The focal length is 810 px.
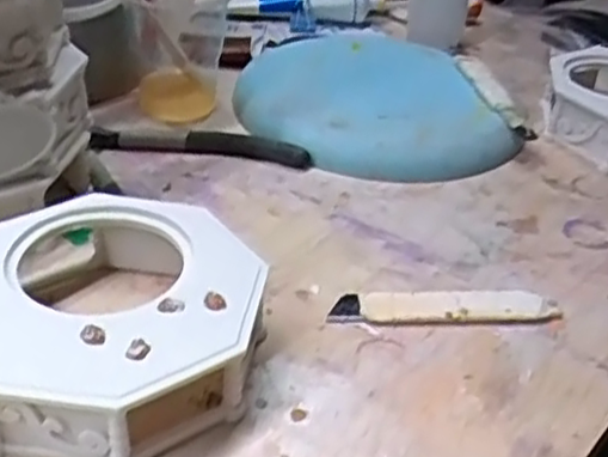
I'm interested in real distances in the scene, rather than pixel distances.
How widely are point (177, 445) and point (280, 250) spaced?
0.430ft

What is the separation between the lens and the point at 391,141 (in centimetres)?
46.0

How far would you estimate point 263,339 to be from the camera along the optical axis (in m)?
0.340

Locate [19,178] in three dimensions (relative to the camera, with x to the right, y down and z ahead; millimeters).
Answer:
(-123, -21, 359)

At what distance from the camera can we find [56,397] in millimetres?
260

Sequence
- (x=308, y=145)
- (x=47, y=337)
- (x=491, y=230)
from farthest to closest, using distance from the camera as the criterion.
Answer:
(x=308, y=145) → (x=491, y=230) → (x=47, y=337)

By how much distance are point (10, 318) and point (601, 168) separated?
348mm

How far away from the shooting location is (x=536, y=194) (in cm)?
45.6

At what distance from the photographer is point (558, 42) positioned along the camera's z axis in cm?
63.5

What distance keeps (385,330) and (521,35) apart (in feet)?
1.268

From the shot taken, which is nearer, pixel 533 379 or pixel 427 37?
pixel 533 379

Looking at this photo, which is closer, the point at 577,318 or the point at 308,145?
the point at 577,318

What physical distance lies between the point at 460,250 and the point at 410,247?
0.025 m

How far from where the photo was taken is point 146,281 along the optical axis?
1.205ft

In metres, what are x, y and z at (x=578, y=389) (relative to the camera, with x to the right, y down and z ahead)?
(0.112, 0.066, 0.328)

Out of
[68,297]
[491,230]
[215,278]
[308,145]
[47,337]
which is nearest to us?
[47,337]

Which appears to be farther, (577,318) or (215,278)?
(577,318)

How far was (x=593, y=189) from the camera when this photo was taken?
464 millimetres

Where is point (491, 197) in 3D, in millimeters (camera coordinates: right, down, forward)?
(104, -17, 449)

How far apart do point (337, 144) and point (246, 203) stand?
0.075 meters

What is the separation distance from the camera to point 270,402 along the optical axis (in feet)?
1.016

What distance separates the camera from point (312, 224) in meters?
0.417

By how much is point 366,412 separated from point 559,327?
0.105m
